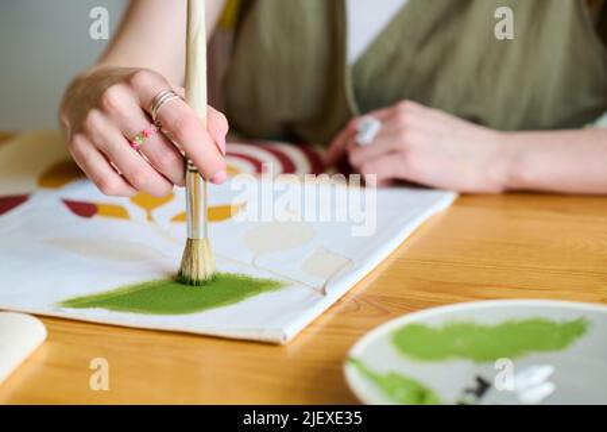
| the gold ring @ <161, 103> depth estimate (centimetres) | 75.6 |
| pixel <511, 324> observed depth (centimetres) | 68.1 |
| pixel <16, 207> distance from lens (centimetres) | 90.5 |
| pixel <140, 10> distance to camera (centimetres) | 102.5 |
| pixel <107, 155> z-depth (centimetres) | 80.3 |
